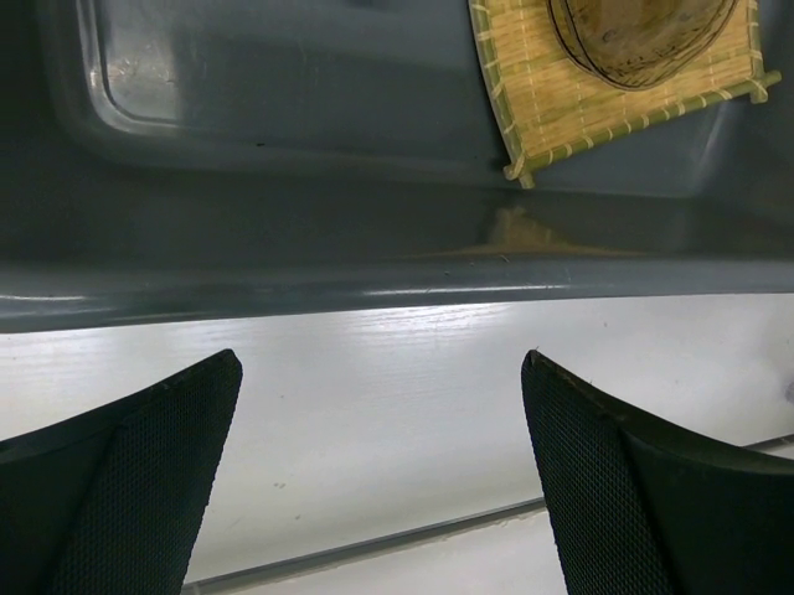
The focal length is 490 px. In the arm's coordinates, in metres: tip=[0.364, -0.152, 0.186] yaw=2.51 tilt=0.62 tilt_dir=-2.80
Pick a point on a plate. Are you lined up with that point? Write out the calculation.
Plate: pixel (639, 36)
Going straight down, the gripper lands at: (350, 320)
Gap right in the picture ≈ 0.226 m
Gap up in the picture ≈ 0.115 m
Picture right, in the arm's axes = (cos(yaw), sin(yaw)) = (cos(2.51), sin(2.51)) = (-0.807, 0.590)
Picture up, in the arm's axes = (-sin(yaw), cos(yaw)) = (-0.590, -0.807)
Move = gap right × picture right + gap up × picture up = 0.226 × (-0.807, 0.590) + 0.115 × (-0.590, -0.807) = (-0.250, 0.041) m
Goal = tip + move = (0.364, -0.152) + (-0.250, 0.041) = (0.114, -0.111) m
Distance to move = √((-0.250)² + 0.041²) = 0.253 m
Lined up (within 0.02 m)? 0.253 ≥ 0.02, so no
